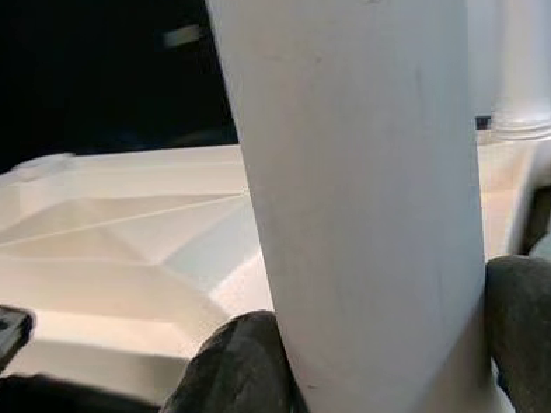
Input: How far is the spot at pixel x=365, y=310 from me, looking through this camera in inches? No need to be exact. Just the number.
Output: 3
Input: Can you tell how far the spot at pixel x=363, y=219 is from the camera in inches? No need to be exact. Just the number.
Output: 3
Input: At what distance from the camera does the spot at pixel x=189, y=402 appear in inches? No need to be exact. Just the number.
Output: 3
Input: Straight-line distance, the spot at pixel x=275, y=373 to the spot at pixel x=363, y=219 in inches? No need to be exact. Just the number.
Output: 1
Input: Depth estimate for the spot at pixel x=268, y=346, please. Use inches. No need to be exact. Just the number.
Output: 3
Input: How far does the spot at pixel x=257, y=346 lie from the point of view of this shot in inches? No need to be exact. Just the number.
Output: 3
